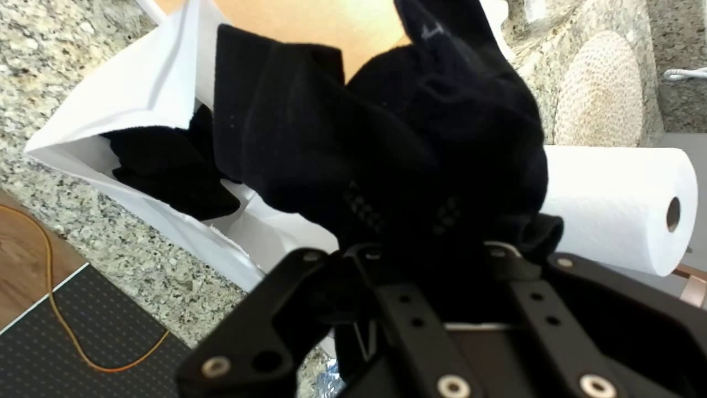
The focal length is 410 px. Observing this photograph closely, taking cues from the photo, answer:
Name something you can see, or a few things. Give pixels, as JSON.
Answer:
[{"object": "white paper bag", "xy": [126, 103]}]

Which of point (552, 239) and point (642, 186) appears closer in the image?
point (552, 239)

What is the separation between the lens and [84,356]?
49.56 inches

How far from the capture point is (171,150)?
47.0cm

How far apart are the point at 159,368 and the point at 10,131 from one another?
1.20 meters

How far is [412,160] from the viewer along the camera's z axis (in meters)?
0.12

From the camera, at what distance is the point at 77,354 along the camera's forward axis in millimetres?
1247

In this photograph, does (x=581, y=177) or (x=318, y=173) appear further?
(x=581, y=177)

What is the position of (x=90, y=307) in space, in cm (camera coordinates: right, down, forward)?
(-82.0, 33.1, 125.1)

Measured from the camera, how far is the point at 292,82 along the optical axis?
125 millimetres

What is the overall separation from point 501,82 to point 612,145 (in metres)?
0.99

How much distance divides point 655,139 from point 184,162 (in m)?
1.18

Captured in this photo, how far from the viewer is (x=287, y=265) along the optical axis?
119 mm

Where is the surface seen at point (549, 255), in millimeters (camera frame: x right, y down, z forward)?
(61, 18, 128)

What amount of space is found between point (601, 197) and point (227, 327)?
0.49m

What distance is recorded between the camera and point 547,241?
0.14m

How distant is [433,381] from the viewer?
0.233ft

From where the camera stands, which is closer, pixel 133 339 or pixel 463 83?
pixel 463 83
